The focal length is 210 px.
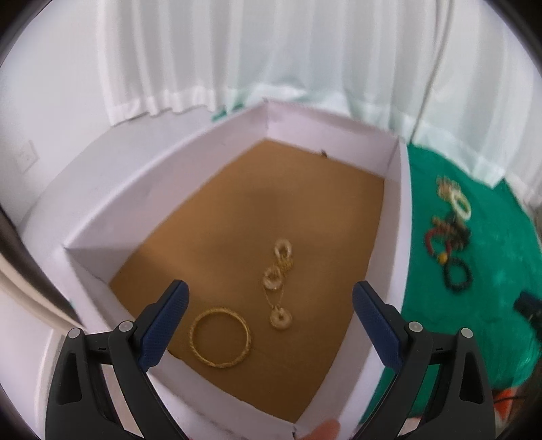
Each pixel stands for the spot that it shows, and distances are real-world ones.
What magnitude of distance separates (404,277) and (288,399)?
0.157m

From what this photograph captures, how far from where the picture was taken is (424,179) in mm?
396

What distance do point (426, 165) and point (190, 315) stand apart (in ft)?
2.104

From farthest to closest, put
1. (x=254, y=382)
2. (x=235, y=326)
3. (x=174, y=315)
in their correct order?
1. (x=235, y=326)
2. (x=254, y=382)
3. (x=174, y=315)

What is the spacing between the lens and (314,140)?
0.414m

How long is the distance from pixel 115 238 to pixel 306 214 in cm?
27.4

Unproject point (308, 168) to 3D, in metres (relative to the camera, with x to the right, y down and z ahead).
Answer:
(0.080, -0.110, 0.387)

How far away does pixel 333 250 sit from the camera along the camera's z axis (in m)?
0.265

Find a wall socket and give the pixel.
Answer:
(27,157)

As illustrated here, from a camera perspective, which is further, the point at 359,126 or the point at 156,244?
the point at 359,126

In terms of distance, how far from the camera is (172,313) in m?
0.083

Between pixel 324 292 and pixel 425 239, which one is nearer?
pixel 324 292

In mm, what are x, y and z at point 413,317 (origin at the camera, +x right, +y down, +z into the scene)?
(190, 120, 201)

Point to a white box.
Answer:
(395, 217)

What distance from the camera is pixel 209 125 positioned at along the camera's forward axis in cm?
31.2

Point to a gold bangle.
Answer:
(221, 337)

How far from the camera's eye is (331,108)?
56.4 cm

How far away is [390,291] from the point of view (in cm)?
13.3

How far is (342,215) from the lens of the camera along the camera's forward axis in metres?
0.306

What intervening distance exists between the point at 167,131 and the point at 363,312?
702 mm
